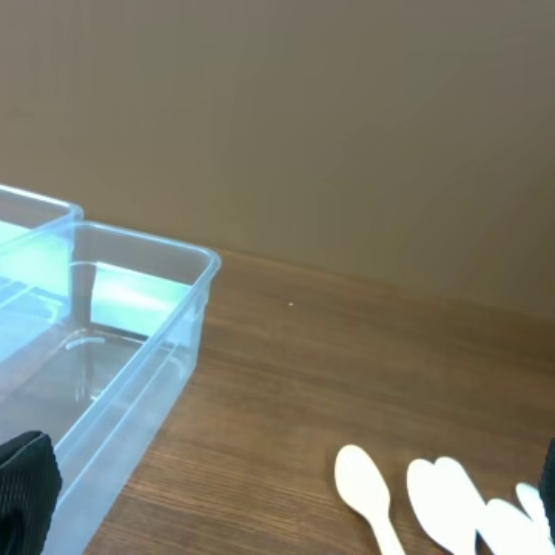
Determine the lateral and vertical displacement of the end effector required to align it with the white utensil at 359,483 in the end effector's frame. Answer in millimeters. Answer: 39 mm to the right, then 192 mm down
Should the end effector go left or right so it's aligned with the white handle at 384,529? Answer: Right
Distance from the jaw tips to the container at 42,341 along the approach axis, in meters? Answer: 0.275 m
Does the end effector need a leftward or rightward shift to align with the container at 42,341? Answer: Left
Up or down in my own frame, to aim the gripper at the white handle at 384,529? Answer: Down
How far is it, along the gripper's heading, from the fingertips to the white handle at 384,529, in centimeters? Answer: 14.1 cm
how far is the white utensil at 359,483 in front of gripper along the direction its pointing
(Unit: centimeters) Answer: 17.3 cm
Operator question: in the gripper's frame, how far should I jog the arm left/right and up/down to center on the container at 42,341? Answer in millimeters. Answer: 212 mm to the left, then 147 mm down
